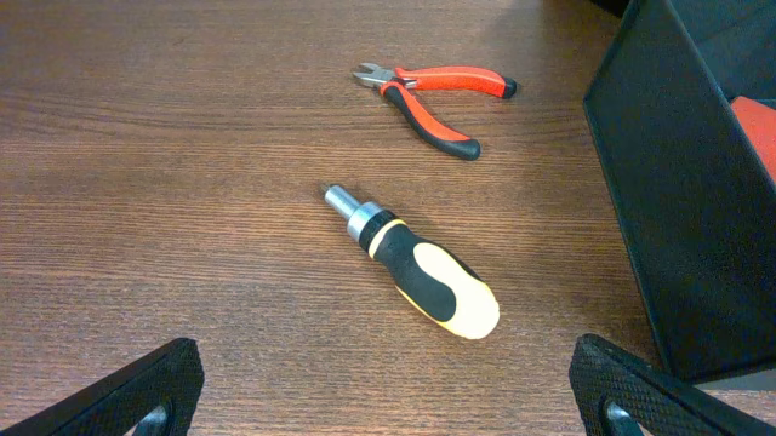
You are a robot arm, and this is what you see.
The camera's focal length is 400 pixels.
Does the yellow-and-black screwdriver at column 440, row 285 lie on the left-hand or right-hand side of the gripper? right
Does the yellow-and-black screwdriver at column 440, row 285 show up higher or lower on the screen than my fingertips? higher
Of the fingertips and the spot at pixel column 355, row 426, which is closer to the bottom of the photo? the spot at pixel column 355, row 426
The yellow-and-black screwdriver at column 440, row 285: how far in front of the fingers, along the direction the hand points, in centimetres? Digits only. 7.2
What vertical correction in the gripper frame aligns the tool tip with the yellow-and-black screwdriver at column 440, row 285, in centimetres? down: 3.0
